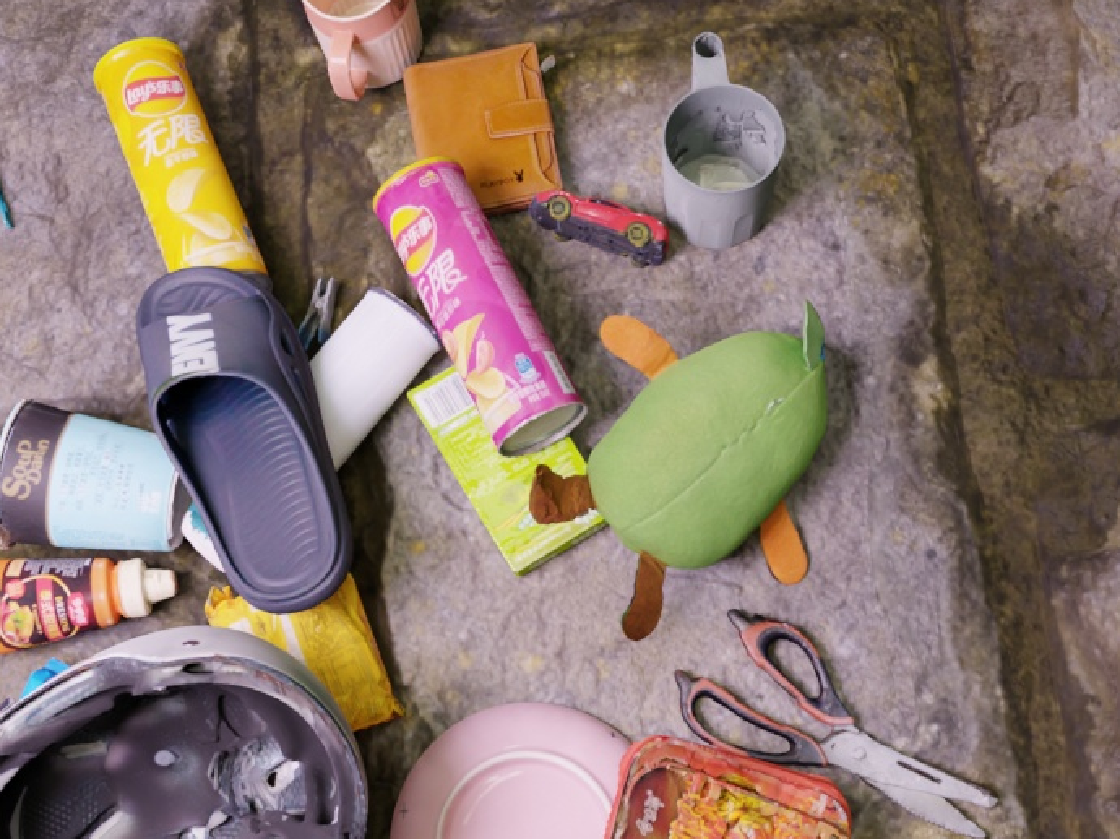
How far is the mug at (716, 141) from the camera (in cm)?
107.2
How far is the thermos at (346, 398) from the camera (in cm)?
105.8
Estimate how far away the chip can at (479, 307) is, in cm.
104.4
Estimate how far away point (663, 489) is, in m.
0.969
